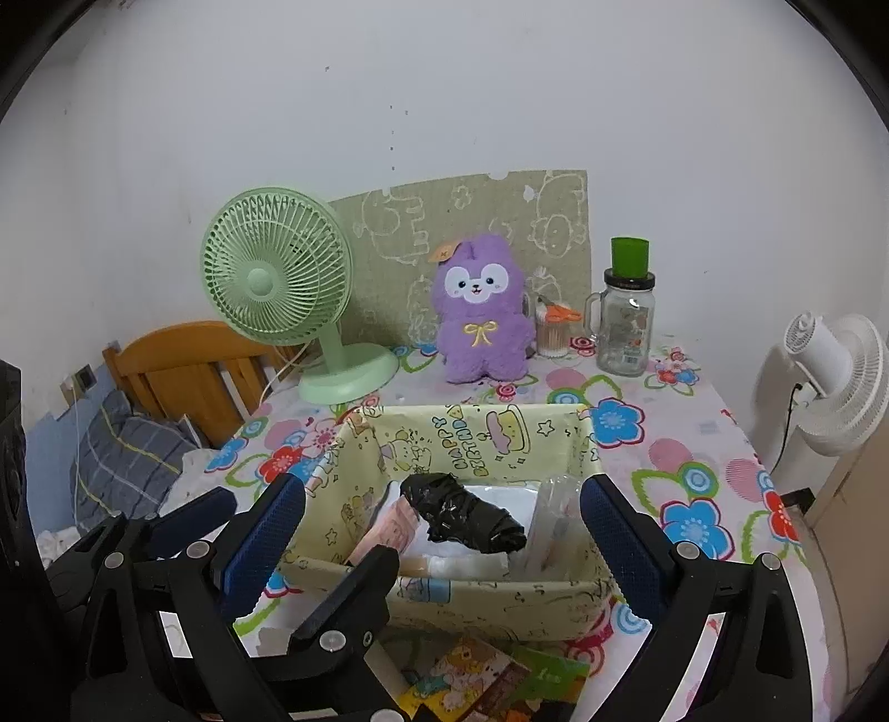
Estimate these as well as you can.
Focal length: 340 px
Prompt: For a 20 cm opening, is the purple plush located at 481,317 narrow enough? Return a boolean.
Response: true

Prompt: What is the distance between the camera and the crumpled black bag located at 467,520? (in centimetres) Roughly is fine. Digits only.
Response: 25

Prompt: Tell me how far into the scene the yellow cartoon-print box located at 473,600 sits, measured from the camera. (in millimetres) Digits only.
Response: 145

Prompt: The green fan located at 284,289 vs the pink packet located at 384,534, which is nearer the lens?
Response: pink packet

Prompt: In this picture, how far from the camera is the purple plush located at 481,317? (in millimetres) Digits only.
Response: 453

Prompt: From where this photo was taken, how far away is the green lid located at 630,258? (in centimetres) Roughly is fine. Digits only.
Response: 36

